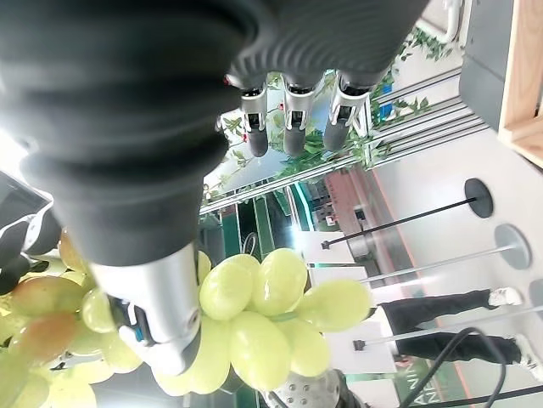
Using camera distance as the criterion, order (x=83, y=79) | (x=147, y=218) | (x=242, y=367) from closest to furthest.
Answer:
(x=83, y=79), (x=147, y=218), (x=242, y=367)

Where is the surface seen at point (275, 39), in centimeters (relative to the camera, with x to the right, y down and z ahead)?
(0.4, -4.1, 6.1)

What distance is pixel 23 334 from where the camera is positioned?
12.0cm

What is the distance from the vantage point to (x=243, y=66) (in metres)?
0.069

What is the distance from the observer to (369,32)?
0.065 m

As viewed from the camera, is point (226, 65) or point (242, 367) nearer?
point (226, 65)

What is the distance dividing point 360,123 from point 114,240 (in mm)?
1341

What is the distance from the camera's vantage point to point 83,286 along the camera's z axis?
0.143 meters

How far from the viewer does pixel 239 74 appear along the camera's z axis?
74 mm

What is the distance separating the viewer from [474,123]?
1103mm

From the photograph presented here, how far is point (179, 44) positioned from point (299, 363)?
133 mm

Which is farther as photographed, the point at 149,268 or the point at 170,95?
the point at 149,268

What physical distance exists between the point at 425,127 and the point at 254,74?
137.9cm

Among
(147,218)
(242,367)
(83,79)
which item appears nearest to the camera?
(83,79)

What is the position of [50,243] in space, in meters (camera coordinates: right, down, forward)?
(-0.117, 0.014, 0.149)

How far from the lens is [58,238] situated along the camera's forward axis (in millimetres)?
151

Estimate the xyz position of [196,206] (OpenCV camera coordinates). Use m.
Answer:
(-0.017, -0.003, 0.071)

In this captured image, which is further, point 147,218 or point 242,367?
point 242,367

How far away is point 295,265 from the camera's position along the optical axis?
0.128 m

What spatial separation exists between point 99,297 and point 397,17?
15.1 cm

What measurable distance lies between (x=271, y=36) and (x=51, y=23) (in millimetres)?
42

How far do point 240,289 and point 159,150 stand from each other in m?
0.081

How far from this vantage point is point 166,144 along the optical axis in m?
0.054
